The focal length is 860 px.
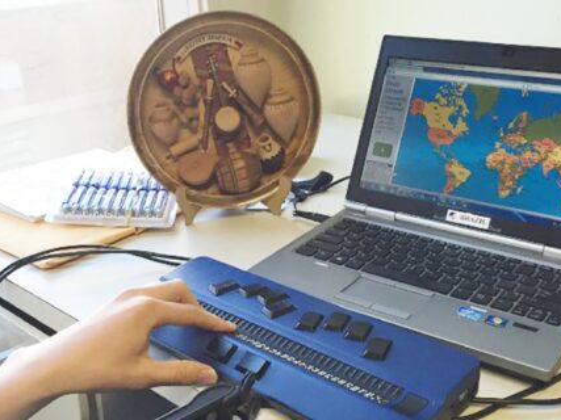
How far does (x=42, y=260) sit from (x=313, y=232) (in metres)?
0.33

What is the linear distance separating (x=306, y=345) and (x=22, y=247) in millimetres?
446

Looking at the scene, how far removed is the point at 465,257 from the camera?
3.16 ft

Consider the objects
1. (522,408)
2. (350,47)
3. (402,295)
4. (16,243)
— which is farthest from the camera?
(350,47)

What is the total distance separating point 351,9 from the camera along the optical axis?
64.3 inches

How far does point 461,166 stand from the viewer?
3.37 ft

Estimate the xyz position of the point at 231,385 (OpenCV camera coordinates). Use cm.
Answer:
(-4, 15, 73)

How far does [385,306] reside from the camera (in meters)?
0.88

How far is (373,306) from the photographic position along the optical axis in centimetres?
88

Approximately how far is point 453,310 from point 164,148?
48 centimetres

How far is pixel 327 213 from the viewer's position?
120 centimetres

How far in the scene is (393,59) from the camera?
1079 millimetres

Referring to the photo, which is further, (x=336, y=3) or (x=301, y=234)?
(x=336, y=3)

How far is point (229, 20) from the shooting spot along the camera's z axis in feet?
3.74

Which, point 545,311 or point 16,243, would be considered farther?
point 16,243

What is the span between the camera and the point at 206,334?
83 centimetres

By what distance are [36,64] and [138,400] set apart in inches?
27.7

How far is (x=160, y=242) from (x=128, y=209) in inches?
2.9

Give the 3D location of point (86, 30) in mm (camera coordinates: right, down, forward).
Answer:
(-353, -326, 1560)

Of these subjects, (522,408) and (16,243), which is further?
(16,243)

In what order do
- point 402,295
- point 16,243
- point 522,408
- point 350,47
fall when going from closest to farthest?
point 522,408 < point 402,295 < point 16,243 < point 350,47

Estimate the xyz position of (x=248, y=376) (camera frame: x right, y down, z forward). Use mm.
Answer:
(-27, 143, 741)

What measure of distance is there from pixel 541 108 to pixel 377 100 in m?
0.21
